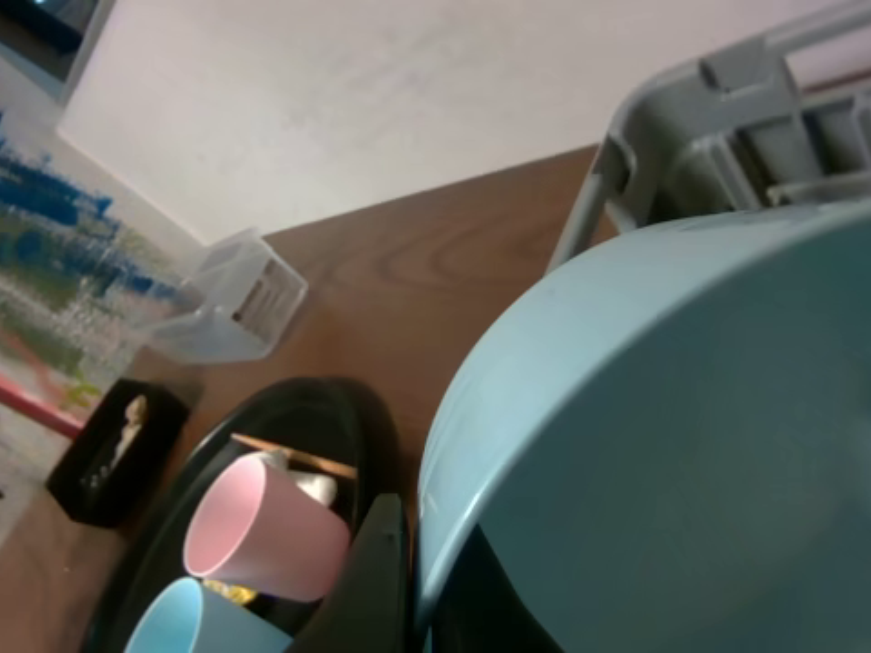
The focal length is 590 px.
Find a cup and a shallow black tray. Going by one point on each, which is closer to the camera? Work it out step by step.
Cup: at (265, 543), depth ≈ 33.5 cm
Shallow black tray: at (322, 416), depth ≈ 51.8 cm
Compare the depths: 33.5 < 51.8
Answer: cup
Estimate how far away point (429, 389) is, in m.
0.444
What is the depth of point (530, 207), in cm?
49.5
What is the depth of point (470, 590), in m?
0.066
